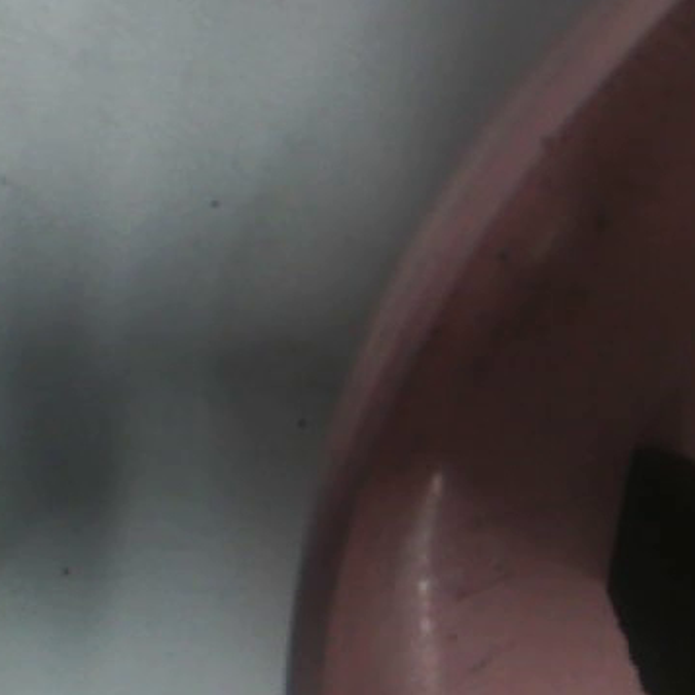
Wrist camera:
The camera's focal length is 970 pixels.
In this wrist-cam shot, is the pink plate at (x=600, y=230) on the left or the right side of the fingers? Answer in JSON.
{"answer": "right"}
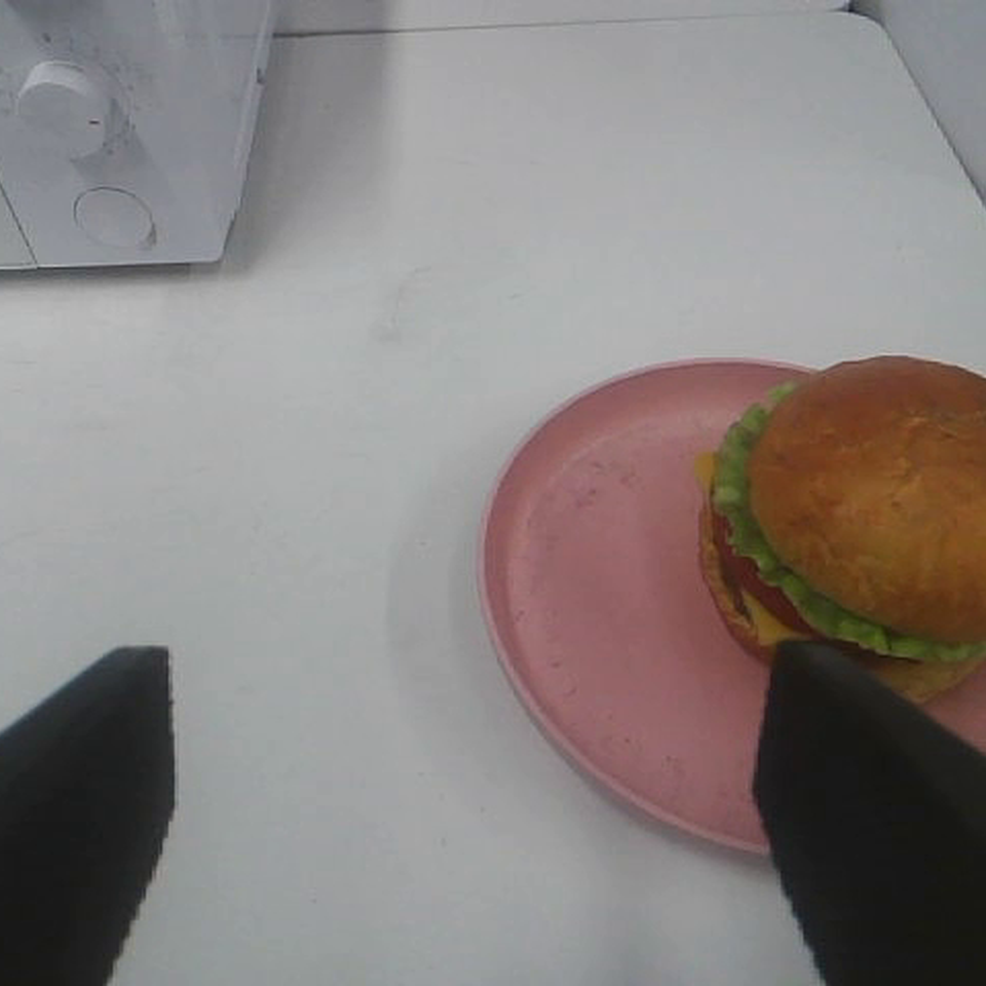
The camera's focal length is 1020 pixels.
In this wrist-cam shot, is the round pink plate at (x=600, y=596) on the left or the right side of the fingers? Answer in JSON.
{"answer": "right"}
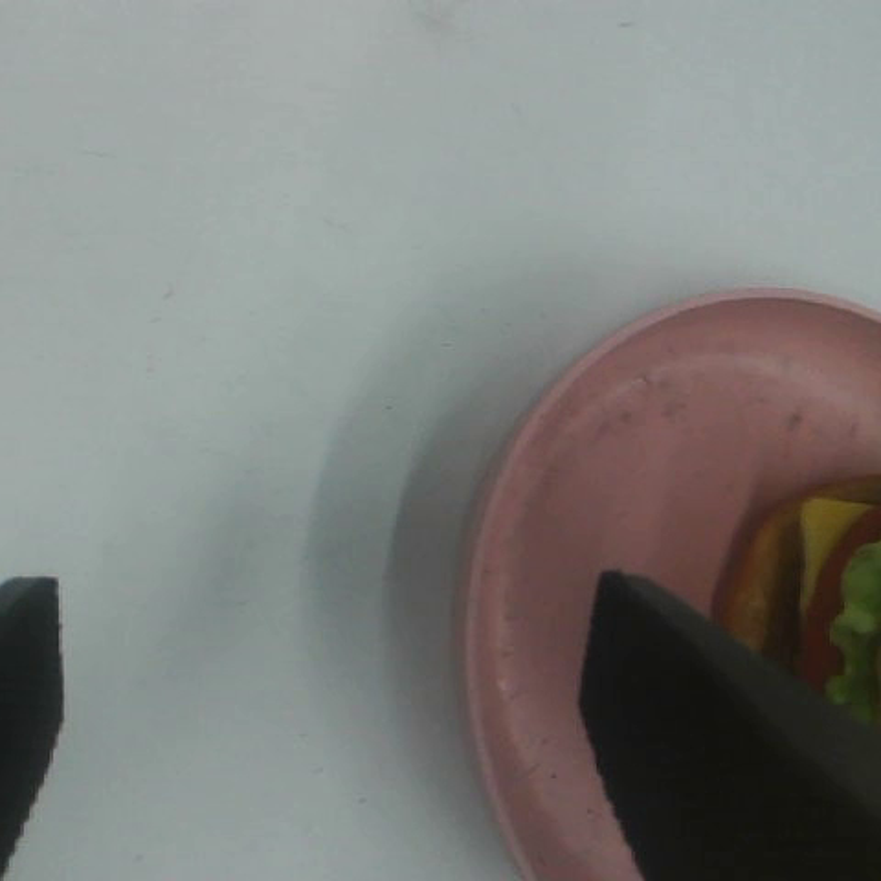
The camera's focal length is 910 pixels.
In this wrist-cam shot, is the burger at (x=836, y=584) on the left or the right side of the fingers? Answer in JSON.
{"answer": "right"}
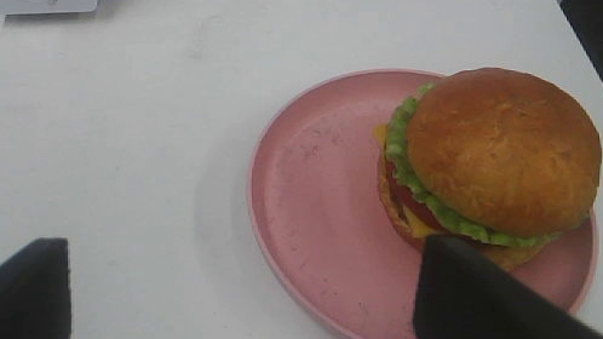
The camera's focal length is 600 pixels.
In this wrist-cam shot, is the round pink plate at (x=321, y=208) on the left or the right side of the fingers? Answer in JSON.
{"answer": "right"}
